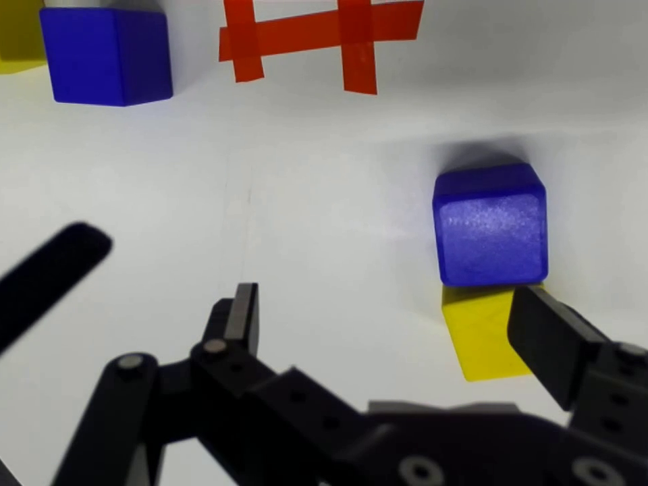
(1) Looking at this photo, what's the depth of the point at (338, 324)? Answer in a sentence.
Solution: The z-distance from the camera to the point at (338, 324) is 32.7 cm.
(2) From the camera, how far is the blue cube at pixel (492, 240)? Answer in a sentence.
Solution: Relative to the camera, the blue cube at pixel (492, 240) sits at a depth of 22.5 cm.
(3) What's the 3D distance the point at (36, 378) to the point at (401, 312)? Answer in a sentence.
Solution: From the point at (36, 378) to the point at (401, 312) it is 37.2 cm.
